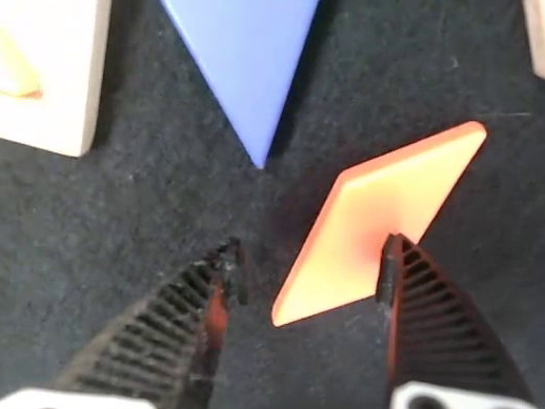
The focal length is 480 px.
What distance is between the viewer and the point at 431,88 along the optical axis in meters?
0.11

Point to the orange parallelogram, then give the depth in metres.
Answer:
(379,219), 0.122 metres

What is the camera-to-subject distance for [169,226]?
0.13 metres

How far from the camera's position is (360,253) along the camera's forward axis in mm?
127

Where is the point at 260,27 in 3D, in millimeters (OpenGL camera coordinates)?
(-3, 38, -101)

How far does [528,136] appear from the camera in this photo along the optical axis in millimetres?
119

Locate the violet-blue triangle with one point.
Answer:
(247,23)

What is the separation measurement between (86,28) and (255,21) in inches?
1.45

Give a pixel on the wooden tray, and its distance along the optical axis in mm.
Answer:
(41, 102), 111 mm

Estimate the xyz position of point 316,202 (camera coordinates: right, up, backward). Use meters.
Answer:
(0.012, 0.001, -0.128)

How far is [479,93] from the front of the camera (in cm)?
11.4

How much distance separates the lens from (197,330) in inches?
3.78

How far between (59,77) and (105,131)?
0.68 inches

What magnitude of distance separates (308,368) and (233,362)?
0.02 metres

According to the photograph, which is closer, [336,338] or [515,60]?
[515,60]

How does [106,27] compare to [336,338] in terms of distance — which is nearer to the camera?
[106,27]

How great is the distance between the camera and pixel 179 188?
0.13 m

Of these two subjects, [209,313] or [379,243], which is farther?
[379,243]

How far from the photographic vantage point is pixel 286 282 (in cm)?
13.6
